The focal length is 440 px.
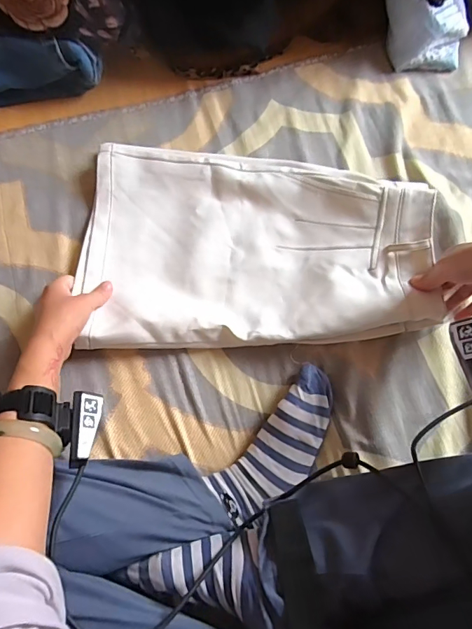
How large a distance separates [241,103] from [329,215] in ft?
0.81

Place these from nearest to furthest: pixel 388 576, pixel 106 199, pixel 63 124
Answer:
1. pixel 388 576
2. pixel 106 199
3. pixel 63 124

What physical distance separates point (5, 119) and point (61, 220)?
21.4 cm

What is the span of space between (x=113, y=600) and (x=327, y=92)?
73.0 cm

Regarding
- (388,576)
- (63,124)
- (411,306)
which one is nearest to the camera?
(388,576)

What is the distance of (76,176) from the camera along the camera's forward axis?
629mm

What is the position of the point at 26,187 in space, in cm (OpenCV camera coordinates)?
(-29.8, -18.1, 61.9)

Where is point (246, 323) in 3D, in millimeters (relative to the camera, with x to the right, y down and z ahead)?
(13, 11, 540)

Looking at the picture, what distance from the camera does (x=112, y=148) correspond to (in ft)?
1.99

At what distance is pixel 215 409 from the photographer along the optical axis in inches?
21.12

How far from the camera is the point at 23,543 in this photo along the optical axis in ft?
1.07

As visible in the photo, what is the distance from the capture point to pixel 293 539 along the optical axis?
41.2cm

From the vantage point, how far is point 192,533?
1.485ft

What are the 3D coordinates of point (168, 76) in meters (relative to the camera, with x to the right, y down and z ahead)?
(-0.110, -0.386, 0.707)

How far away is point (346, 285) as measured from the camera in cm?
54.1

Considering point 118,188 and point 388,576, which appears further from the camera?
point 118,188

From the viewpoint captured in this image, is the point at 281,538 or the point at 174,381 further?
the point at 174,381

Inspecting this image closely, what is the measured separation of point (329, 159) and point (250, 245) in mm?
187

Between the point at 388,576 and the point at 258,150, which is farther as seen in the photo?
the point at 258,150

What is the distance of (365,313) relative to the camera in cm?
53.3

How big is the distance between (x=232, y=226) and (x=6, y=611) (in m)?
0.47

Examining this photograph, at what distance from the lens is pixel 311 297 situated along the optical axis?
21.55 inches

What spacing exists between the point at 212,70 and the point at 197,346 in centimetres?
45.9
